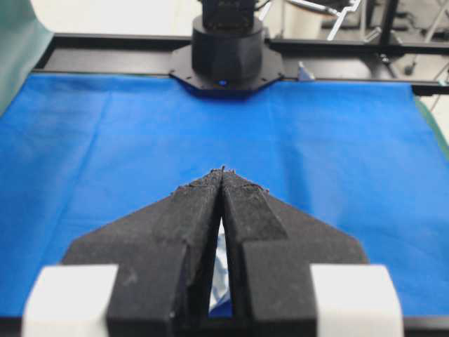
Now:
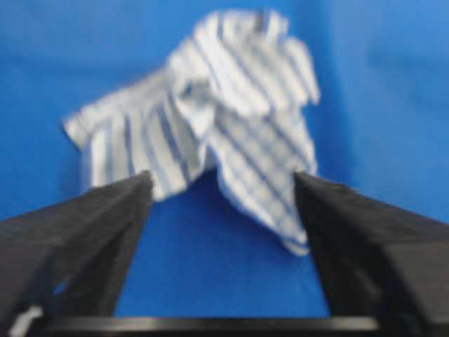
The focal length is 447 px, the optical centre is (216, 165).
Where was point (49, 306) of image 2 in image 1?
on the gripper
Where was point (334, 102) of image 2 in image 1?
hidden
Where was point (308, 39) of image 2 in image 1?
hidden
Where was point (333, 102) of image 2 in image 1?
hidden
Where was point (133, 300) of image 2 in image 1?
out of view
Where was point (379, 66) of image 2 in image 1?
hidden
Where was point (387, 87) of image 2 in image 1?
hidden
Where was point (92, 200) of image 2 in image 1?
on the gripper
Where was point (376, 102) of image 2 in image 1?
hidden
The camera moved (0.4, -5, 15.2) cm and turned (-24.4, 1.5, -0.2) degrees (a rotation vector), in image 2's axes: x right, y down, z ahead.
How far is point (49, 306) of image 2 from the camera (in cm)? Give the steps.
Match in image 1: it moves with the camera, so can't triangulate
Depth by eye ~ 8.9 cm
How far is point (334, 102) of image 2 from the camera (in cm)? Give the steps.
Match in image 1: hidden, so can't triangulate
Depth by eye ~ 37.2 cm
